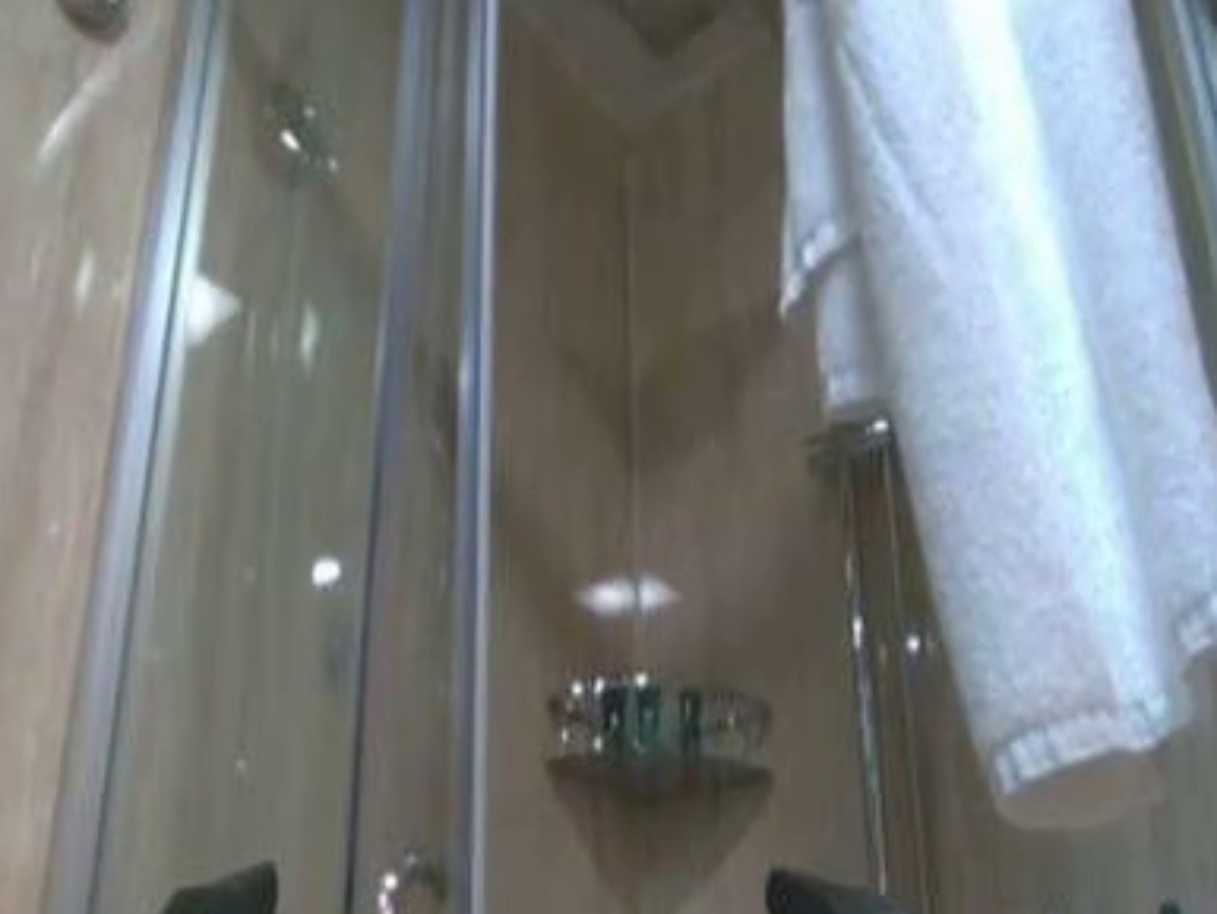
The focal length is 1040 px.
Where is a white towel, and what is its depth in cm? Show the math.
Location: (1000, 257)
Endpoints: (818, 310), (1173, 234)
Apparent size = √((1173 − 818)² + (310 − 234)²) = 363 px
Actual size ≈ 19.6 cm
Distance = focal length × actual size / apparent size = 1040 × 19.6 / 363 = 56.2 cm
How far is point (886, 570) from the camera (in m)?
1.28
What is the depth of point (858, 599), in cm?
130.2
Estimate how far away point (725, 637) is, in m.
1.44
